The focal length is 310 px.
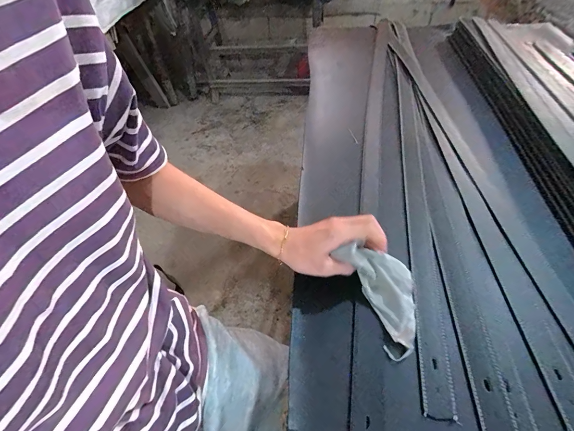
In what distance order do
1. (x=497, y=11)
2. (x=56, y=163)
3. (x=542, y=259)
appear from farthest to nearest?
(x=497, y=11), (x=542, y=259), (x=56, y=163)

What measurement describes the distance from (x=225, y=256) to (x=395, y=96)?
3.116ft

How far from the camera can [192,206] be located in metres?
0.404

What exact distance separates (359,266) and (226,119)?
2.305 m

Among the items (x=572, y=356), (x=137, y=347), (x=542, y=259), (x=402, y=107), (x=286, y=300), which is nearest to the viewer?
(x=137, y=347)

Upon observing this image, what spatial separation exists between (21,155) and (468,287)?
18.12 inches

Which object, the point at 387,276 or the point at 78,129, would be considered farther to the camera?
the point at 387,276

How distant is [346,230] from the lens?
14.94 inches

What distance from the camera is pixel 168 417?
34.1 cm

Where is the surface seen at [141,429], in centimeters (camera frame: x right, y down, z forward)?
(-14.8, 21.7, 31.3)

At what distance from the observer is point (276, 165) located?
191.3 centimetres

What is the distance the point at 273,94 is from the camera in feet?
8.772

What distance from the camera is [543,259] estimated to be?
423 mm

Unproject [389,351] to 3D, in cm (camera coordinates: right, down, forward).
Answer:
(11.6, 15.5, 35.0)

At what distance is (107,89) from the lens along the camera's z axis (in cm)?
24.1

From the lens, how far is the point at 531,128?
1.893ft

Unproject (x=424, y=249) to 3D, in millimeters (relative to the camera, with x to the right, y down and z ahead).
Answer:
(198, 49, 442)

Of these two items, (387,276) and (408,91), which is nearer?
(387,276)

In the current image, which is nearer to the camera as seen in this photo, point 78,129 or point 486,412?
point 78,129

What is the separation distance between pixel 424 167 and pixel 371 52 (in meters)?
0.616

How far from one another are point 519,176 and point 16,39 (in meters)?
0.684

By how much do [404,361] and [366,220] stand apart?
0.166m

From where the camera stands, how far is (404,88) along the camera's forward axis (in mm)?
783
